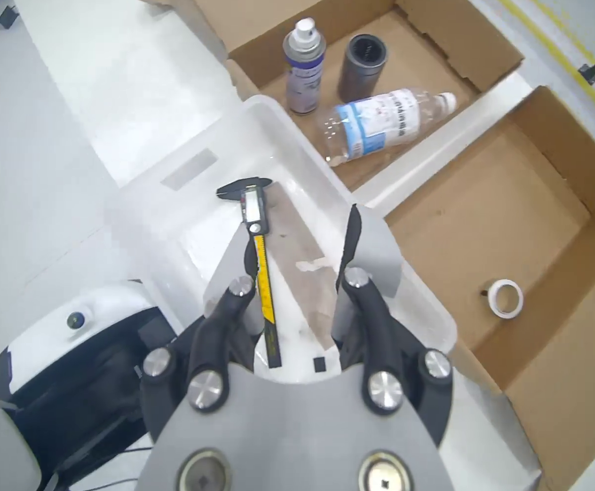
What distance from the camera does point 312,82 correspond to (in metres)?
0.259

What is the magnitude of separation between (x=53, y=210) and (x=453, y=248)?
1.531 metres

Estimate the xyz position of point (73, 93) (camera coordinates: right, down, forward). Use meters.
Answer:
(-0.343, -0.231, 0.321)

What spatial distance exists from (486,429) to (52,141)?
1.802 m

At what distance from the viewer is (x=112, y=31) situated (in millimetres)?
330

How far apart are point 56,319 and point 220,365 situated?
0.895 metres

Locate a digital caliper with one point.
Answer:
[261, 256]

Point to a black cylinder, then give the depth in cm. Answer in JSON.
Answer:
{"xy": [362, 63], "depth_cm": 25.2}

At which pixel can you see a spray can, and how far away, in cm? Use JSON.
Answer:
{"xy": [303, 63], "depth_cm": 23.0}

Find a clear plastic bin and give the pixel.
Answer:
(192,177)

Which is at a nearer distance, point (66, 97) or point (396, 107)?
point (396, 107)

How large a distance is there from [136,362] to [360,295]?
894 mm

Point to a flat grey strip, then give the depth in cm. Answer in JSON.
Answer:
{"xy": [301, 271], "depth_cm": 30.2}

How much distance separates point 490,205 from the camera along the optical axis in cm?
31.1

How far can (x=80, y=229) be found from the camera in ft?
3.355

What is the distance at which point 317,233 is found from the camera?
307 mm

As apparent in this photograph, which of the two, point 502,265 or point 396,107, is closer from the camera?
point 396,107

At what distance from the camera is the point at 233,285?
88mm

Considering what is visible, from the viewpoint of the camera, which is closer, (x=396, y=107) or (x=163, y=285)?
(x=163, y=285)

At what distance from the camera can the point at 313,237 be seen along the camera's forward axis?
1.005 ft

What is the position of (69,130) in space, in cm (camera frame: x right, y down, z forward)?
(-112.5, -56.3, 105.9)

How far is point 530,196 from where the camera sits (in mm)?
313
